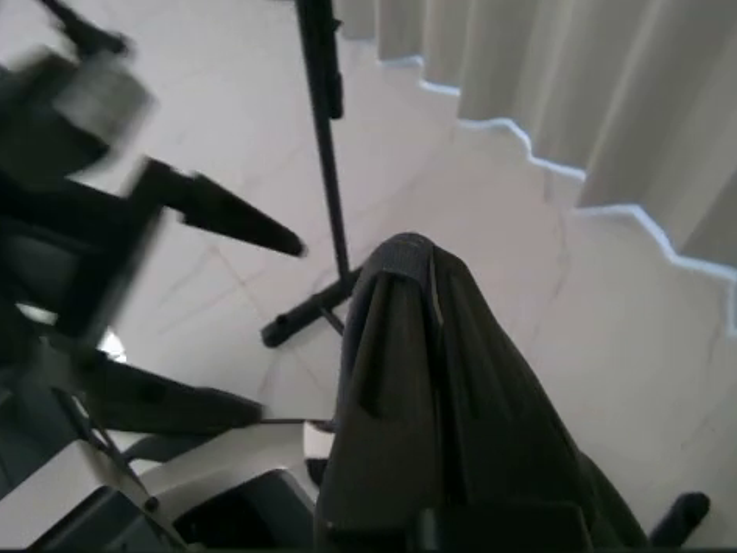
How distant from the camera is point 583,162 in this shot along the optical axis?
3.890 ft

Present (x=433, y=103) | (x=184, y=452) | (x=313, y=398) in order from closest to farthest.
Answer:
(x=184, y=452)
(x=313, y=398)
(x=433, y=103)

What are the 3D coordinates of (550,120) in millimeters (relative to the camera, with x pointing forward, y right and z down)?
(1181, 431, -369)

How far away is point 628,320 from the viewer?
100.5 cm

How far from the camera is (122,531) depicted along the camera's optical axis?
398 mm

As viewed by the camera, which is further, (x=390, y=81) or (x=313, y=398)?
(x=390, y=81)

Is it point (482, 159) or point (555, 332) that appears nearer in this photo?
point (555, 332)

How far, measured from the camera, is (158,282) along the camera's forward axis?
1130mm

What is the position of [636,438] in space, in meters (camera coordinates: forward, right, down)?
(0.873, 0.472, 0.285)

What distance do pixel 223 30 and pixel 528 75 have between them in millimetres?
1062

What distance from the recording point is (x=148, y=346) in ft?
3.412

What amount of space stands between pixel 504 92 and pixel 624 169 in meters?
0.374

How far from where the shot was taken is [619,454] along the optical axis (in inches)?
33.84

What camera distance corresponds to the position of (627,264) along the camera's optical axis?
107.7 cm

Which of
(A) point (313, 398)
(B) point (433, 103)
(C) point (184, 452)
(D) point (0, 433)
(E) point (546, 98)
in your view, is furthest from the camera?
(B) point (433, 103)

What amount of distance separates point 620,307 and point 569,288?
107 mm

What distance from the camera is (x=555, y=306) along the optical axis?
103.7 cm

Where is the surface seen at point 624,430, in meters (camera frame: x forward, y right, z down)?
(0.882, 0.454, 0.274)

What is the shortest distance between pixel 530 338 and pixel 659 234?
0.398 m

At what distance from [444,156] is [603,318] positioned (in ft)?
1.861

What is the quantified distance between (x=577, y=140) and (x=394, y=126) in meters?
0.478

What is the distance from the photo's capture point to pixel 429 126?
137.2cm

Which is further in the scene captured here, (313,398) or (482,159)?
(482,159)
